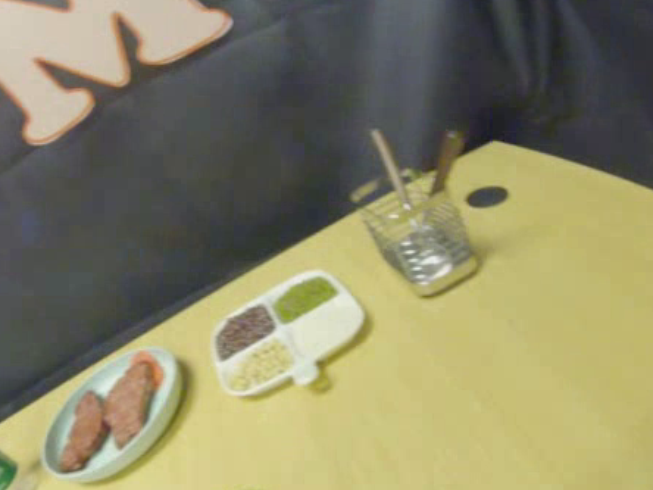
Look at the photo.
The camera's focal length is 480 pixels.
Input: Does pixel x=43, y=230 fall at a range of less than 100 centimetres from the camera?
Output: yes
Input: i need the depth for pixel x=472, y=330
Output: roughly 41.2 centimetres
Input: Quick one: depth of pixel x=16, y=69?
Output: roughly 59.3 centimetres
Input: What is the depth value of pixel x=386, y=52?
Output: roughly 72.9 centimetres
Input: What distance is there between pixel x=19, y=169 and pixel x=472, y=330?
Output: roughly 69.0 centimetres
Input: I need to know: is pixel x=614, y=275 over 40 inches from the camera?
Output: no
